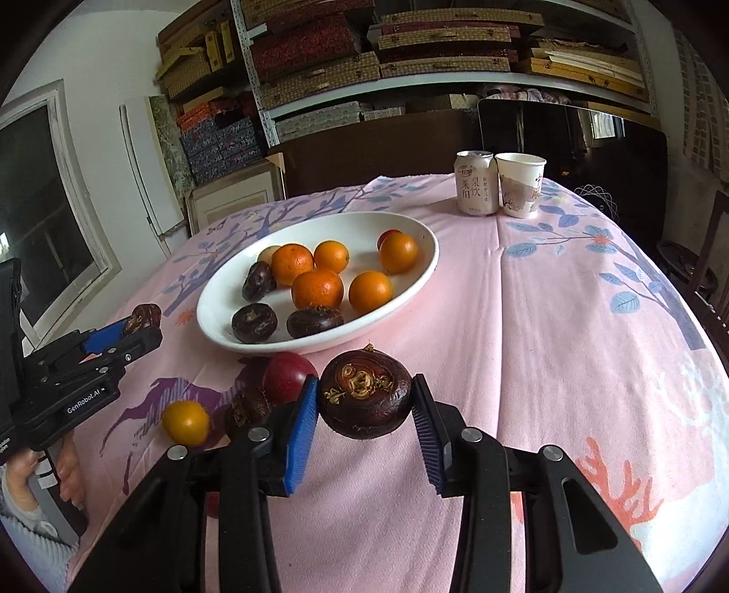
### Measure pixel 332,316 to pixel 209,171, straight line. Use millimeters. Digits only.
1588

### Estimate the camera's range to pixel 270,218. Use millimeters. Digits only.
537

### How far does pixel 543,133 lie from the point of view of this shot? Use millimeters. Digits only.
733

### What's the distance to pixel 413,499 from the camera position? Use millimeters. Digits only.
121

